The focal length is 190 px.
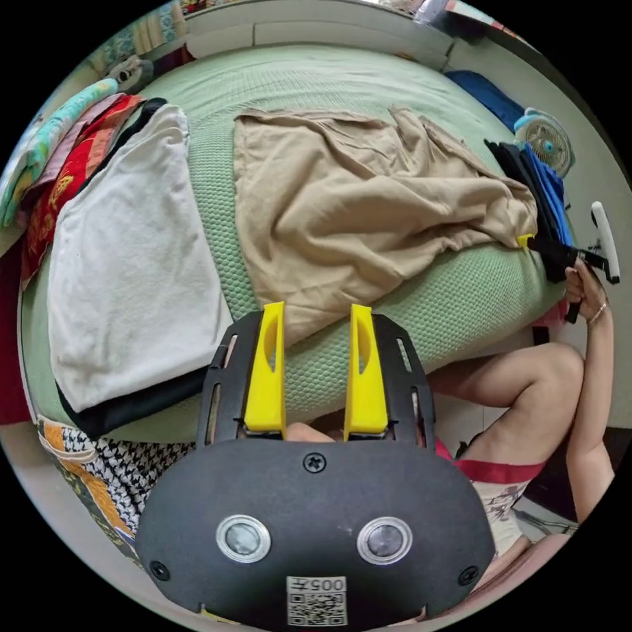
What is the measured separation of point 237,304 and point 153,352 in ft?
0.343

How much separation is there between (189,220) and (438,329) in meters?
0.306

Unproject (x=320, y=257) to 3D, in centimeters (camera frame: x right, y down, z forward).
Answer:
(0.5, -6.0, 19.0)

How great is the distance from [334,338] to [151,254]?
8.29 inches

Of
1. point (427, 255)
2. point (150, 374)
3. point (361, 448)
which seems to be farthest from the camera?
point (427, 255)

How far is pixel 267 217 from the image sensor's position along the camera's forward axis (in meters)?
0.180

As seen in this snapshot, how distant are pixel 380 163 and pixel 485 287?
24.1 centimetres

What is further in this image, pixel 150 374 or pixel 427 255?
pixel 427 255

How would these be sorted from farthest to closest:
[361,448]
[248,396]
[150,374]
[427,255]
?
[427,255], [150,374], [248,396], [361,448]

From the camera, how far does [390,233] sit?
0.645 feet

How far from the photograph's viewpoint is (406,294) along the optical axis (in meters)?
0.214

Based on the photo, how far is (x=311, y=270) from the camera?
19.3 centimetres

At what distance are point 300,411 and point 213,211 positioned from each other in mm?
260

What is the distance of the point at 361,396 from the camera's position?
7.3 centimetres

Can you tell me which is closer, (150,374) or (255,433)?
(255,433)

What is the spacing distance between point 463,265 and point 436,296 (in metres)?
0.073

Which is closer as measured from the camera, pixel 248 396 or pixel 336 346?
pixel 248 396

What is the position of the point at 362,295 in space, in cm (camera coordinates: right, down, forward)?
(4.8, -2.1, 19.6)

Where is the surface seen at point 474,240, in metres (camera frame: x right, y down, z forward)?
(0.239, -0.115, 0.219)

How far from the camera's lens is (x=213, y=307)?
6.61 inches

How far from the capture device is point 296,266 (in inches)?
7.55

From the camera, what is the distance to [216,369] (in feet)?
0.261

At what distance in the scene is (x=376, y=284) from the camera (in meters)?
0.196
